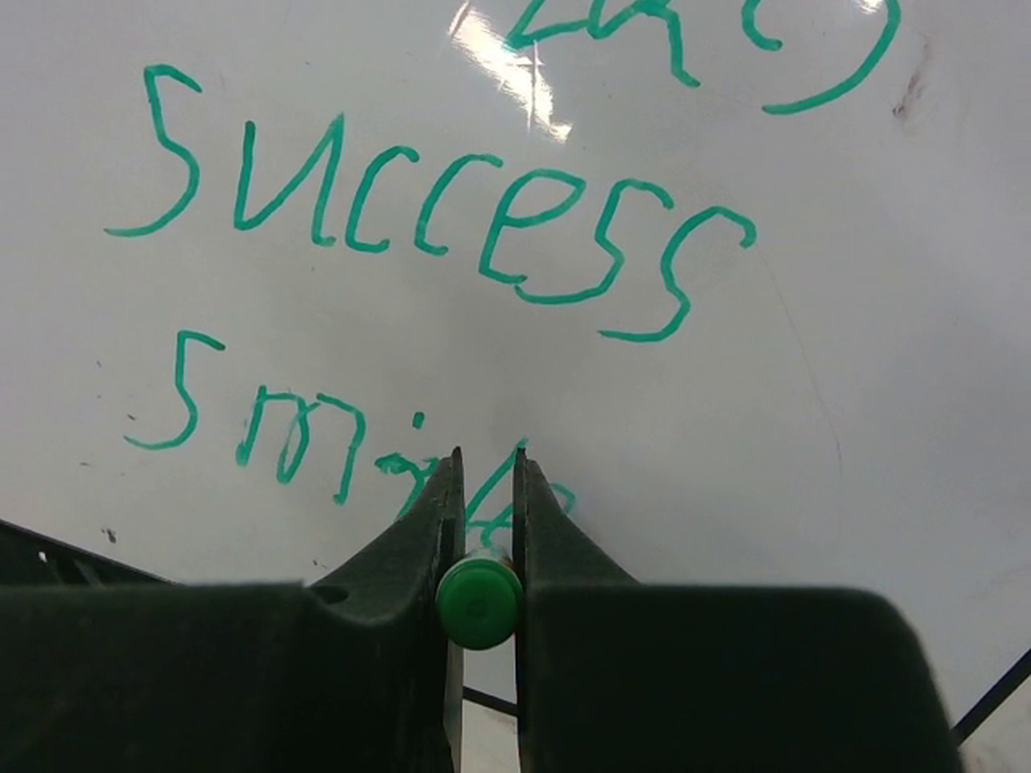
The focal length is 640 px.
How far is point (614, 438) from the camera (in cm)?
18.4
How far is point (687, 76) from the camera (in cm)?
14.6
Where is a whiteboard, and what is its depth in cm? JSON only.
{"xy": [699, 248], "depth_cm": 16.1}
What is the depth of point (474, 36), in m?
0.148
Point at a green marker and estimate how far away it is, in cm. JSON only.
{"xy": [480, 591], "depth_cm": 7.7}
